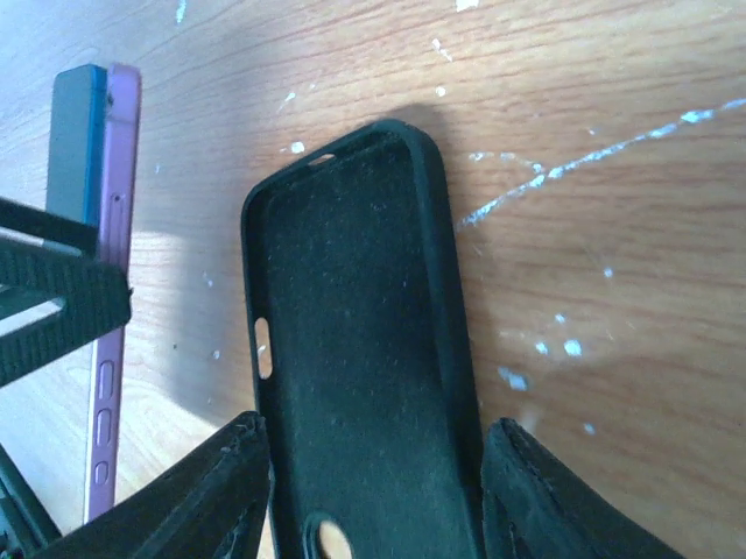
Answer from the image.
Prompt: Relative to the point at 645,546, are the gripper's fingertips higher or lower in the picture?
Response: Higher

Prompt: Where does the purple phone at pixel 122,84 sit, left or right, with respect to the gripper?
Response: left

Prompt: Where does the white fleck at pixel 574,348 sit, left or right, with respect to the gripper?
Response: right

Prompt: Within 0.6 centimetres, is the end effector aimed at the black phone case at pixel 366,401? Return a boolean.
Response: False

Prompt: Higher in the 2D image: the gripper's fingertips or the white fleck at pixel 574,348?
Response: The white fleck at pixel 574,348

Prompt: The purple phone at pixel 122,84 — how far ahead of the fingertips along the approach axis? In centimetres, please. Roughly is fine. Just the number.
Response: 5

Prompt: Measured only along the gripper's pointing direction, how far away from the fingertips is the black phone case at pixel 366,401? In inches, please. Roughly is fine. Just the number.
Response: 1

